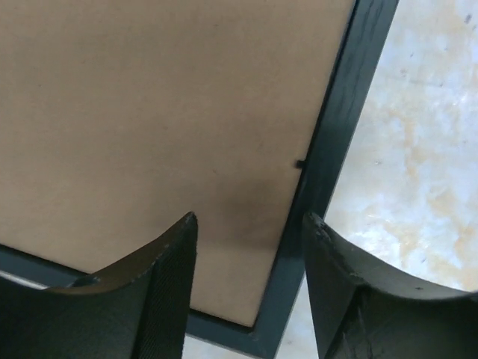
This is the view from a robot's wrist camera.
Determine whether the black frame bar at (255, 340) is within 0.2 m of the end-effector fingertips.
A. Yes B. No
A.

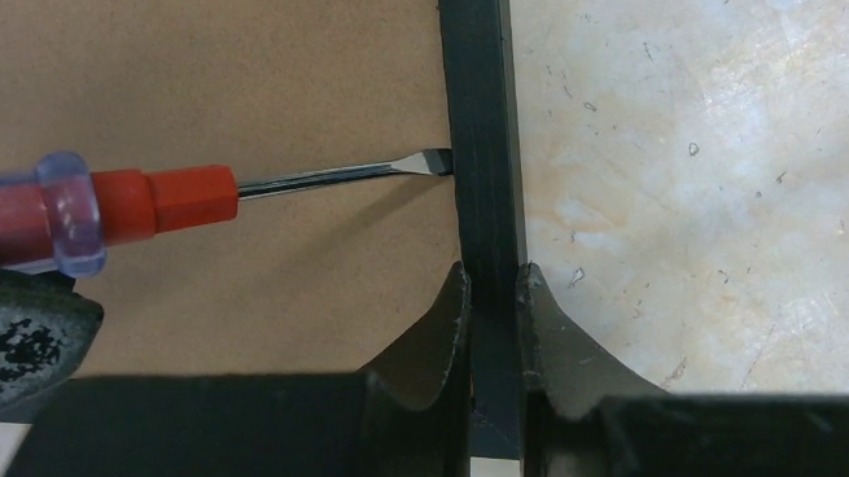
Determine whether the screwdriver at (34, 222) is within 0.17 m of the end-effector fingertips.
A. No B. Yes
B.

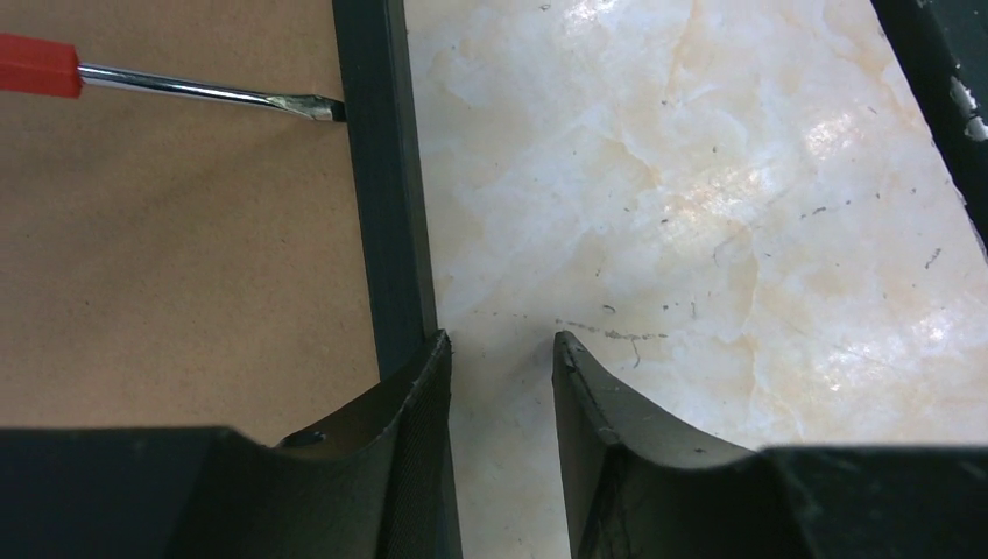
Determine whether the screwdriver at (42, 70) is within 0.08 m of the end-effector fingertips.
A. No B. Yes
A.

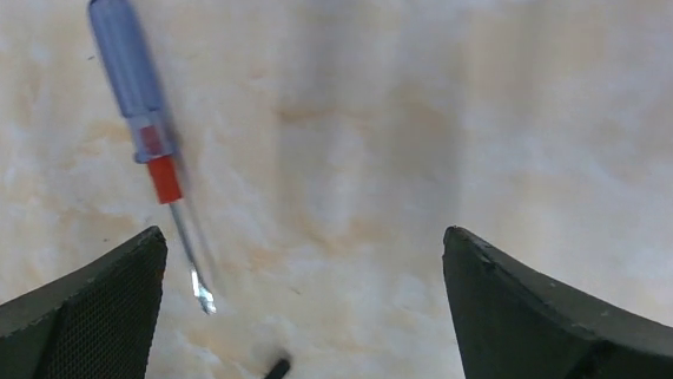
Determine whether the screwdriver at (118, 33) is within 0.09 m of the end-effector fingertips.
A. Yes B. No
B.

